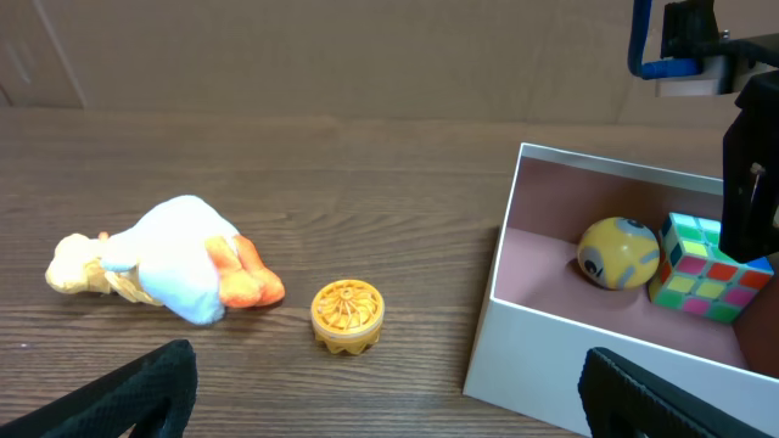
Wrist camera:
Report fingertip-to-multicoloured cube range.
31.0 centimetres
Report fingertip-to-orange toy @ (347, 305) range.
18.6 centimetres
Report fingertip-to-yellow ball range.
27.0 centimetres
